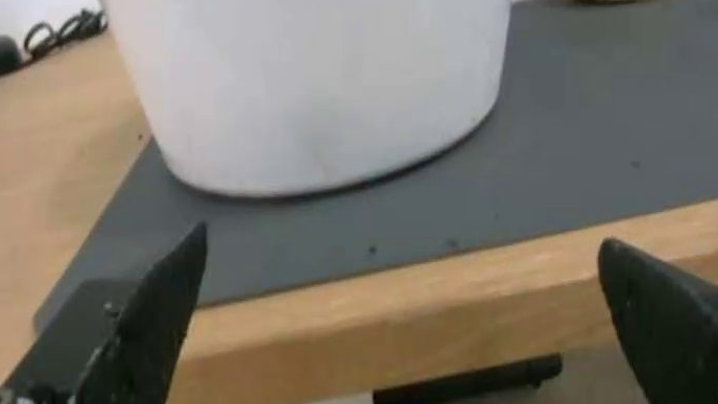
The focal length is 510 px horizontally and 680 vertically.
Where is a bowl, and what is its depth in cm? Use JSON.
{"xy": [300, 34], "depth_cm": 18.5}
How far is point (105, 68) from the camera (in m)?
0.511
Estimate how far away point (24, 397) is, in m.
0.078
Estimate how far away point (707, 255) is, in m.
0.165
